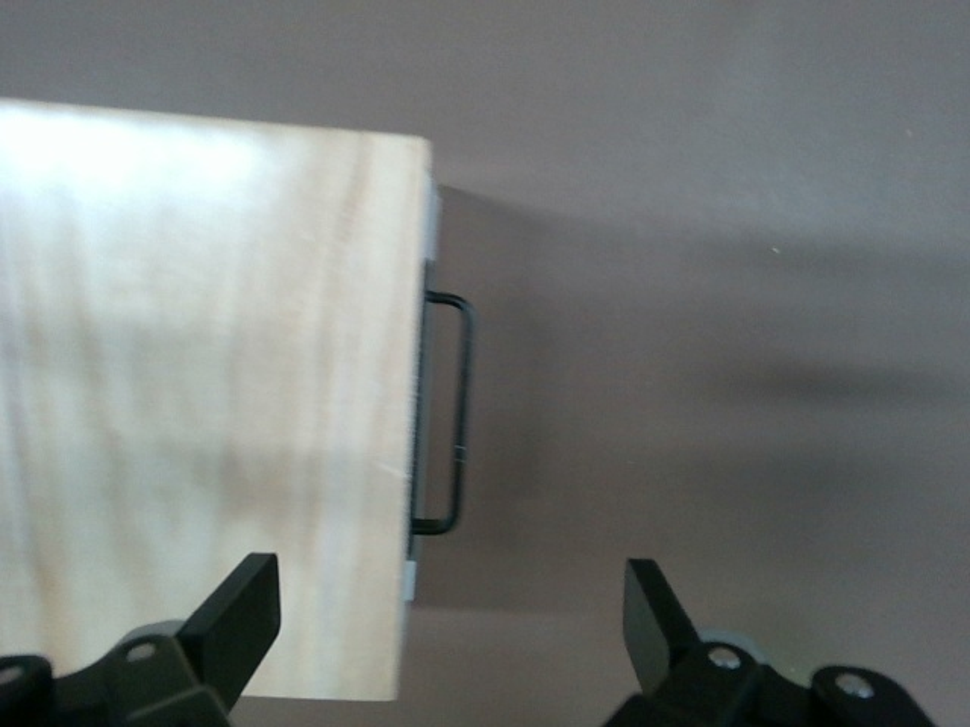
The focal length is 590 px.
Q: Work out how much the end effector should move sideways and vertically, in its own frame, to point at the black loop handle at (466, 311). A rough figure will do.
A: Go 1 centimeter to the left and 8 centimeters up.
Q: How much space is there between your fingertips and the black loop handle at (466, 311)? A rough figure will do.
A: About 39 centimeters straight-line.
